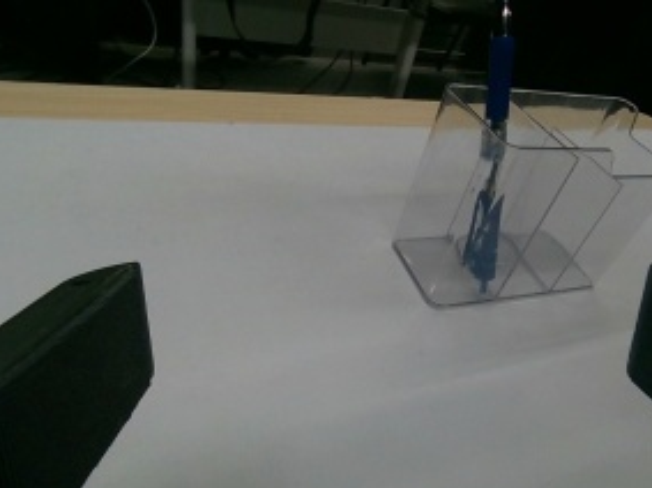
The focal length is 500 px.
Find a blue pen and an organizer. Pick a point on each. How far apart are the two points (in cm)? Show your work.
Blue pen: at (487, 212), depth ≈ 23.3 cm
Organizer: at (581, 180), depth ≈ 23.7 cm
Difference across the image ≈ 4.9 cm
Depth difference = 23.7 − 23.3 = 0.4 cm
Distance = √(difference across the image² + depth difference²) = √(4.9² + 0.4²) = 4.9 cm
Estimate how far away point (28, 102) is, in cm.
36.7
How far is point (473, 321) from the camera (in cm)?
27.3
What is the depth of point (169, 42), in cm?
170.2
